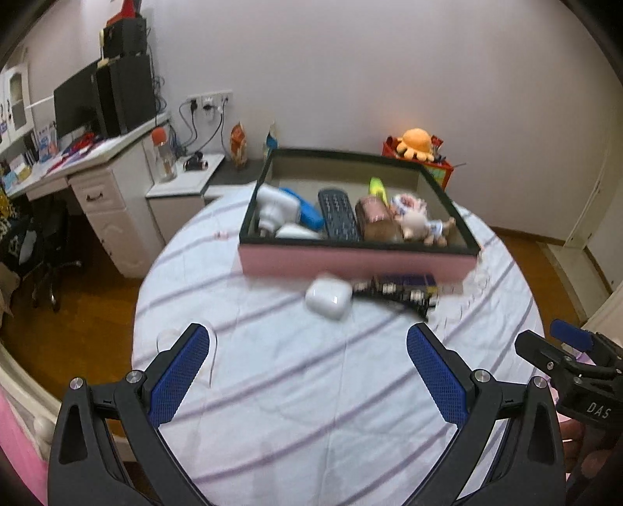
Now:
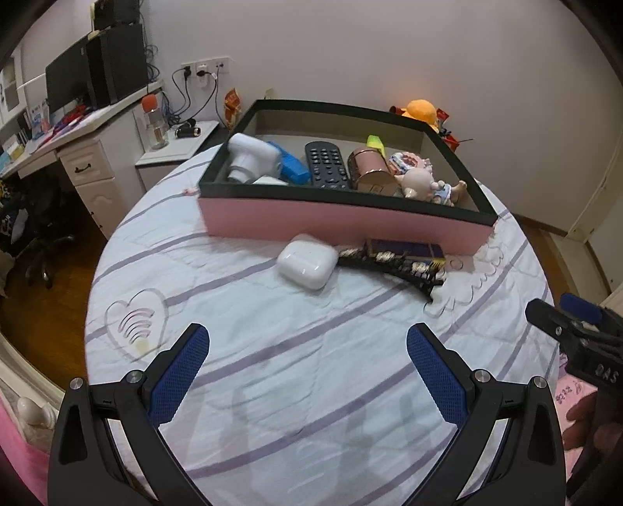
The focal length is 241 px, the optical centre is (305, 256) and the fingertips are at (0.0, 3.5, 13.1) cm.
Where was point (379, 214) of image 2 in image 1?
[383, 255]
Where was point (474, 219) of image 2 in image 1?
[462, 252]
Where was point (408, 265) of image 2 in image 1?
[407, 293]
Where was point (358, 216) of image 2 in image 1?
[366, 257]
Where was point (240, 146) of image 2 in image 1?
[266, 198]
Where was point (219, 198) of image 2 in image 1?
[255, 246]
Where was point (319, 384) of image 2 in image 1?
[344, 387]
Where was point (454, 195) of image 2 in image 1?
[446, 230]
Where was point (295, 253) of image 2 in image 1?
[319, 288]
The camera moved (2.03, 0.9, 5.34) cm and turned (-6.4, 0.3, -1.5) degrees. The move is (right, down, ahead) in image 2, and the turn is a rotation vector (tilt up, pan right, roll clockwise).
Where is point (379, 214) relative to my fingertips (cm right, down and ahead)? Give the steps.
Match in image 1: (383, 255)
Lens distortion: too large to triangulate
Depth by eye ~ 18.8 cm
Right of the camera ~ 6.0 cm
Down from the camera ~ -3.4 cm
Offset = (right, down, depth) - fingertips = (6.0, -3.4, 18.8) - (0.0, 3.5, 13.1) = (6.0, -6.9, 5.7) cm
Would closing now pinch that exact spot? no
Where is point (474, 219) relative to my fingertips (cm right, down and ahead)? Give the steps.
Match in image 1: (462, 252)
Lens distortion: too large to triangulate
Depth by eye ~ 18.3 cm
Right of the camera ~ 15.9 cm
Down from the camera ~ -3.4 cm
Offset = (right, down, depth) - fingertips = (15.9, -3.4, 18.3) - (0.0, 3.5, 13.1) = (15.9, -6.9, 5.2) cm
Would closing now pinch that exact spot? no
